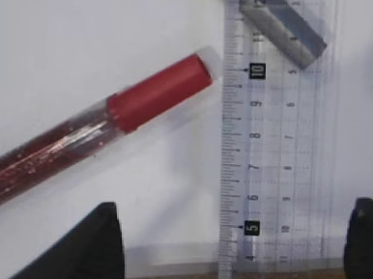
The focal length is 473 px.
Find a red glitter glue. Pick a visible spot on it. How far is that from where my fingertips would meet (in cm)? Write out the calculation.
Where the fingertips would meet: at (232, 213), depth ~ 12.1 cm
Red glitter glue: at (61, 147), depth ~ 15.3 cm
Ahead = object depth - fingertip depth = 15.3 - 12.1 = 3.2 cm
Right of the fingertips ~ -5.5 cm
Down from the fingertips ~ -1.5 cm
Distance = sqrt(ahead**2 + right**2 + down**2) = sqrt(3.2**2 + (-5.5)**2 + (-1.5)**2) = 6.5 cm
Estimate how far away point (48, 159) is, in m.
0.154
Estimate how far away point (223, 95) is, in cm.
14.9
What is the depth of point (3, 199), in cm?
16.0
